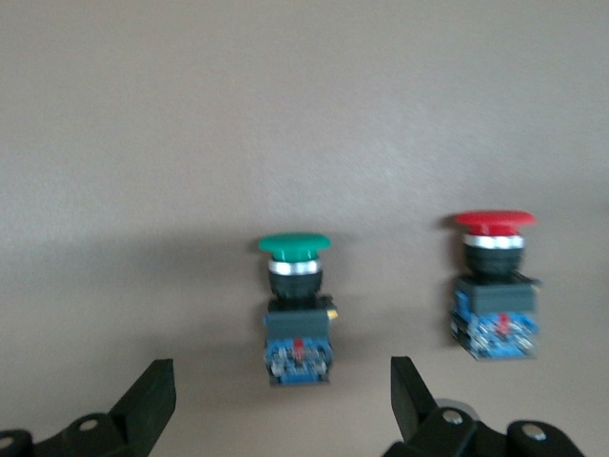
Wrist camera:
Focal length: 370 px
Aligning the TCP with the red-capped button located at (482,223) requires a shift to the right.
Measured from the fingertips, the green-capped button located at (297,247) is 2.2in away.
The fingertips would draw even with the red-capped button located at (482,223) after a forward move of 1.2in.
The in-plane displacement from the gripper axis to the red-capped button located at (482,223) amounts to 4.0in right and 2.4in up.
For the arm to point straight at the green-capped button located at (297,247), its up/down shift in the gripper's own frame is 1.9in up.
